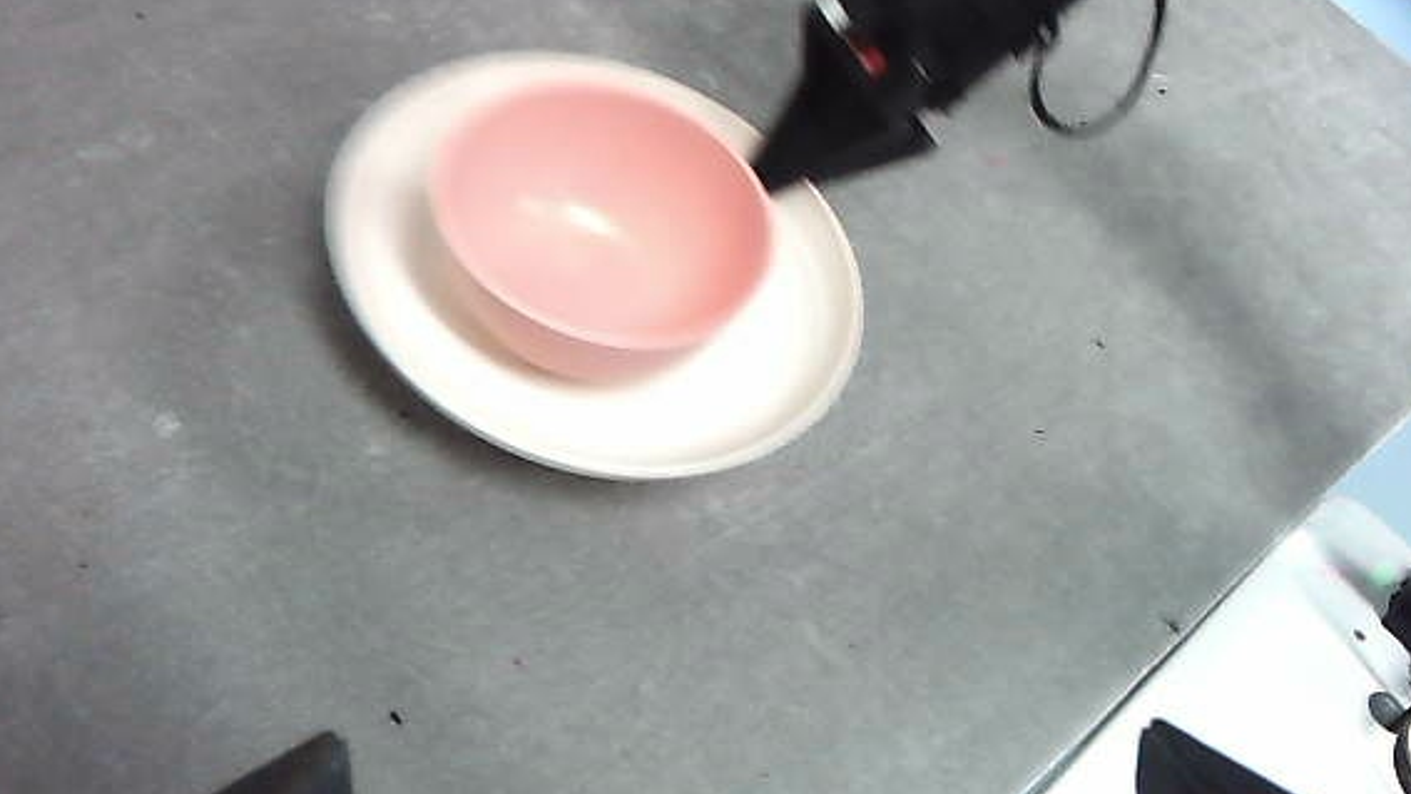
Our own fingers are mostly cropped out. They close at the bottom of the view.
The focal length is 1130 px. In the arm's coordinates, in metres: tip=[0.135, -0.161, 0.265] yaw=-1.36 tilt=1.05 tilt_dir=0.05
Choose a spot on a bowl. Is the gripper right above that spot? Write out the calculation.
Bowl: pixel (598, 225)
Where the gripper would land: below the picture
Error right in the picture ≈ -0.009 m
Error up in the picture ≈ 0.337 m
Picture right, in the arm's axes = (cos(yaw), sin(yaw)) = (cos(-1.36), sin(-1.36)) = (0.209, -0.978)
Picture up, in the arm's axes = (-sin(yaw), cos(yaw)) = (0.978, 0.209)
Move = error right × picture right + error up × picture up = -0.009 × (0.209, -0.978) + 0.337 × (0.978, 0.209) = (0.328, 0.079) m
Target = tip + move = (0.135, -0.161) + (0.328, 0.079) = (0.463, -0.082) m
Distance to move = √(0.328² + 0.079²) = 0.337 m
Lined up (within 0.02 m)? 0.337 ≥ 0.02, so no
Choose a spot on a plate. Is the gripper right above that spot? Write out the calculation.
Plate: pixel (683, 401)
Where the gripper would land: below the picture
Error right in the picture ≈ 0.035 m
Error up in the picture ≈ 0.260 m
Picture right, in the arm's axes = (cos(yaw), sin(yaw)) = (cos(-1.36), sin(-1.36)) = (0.209, -0.978)
Picture up, in the arm's axes = (-sin(yaw), cos(yaw)) = (0.978, 0.209)
Move = error right × picture right + error up × picture up = 0.035 × (0.209, -0.978) + 0.260 × (0.978, 0.209) = (0.262, 0.020) m
Target = tip + move = (0.135, -0.161) + (0.262, 0.020) = (0.397, -0.141) m
Distance to move = √(0.262² + 0.020²) = 0.263 m
Lined up (within 0.02 m)? 0.263 ≥ 0.02, so no
